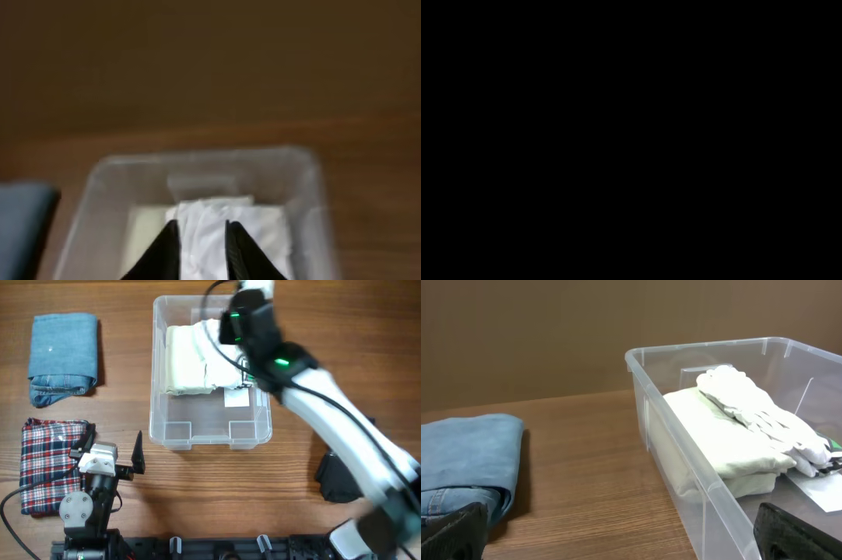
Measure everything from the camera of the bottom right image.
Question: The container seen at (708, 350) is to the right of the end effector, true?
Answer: yes

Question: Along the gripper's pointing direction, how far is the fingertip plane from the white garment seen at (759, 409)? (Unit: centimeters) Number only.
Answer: 23.4

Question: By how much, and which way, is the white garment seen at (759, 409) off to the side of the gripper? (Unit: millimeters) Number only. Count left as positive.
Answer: -163

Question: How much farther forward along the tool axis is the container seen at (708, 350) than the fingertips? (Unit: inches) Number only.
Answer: 14.9

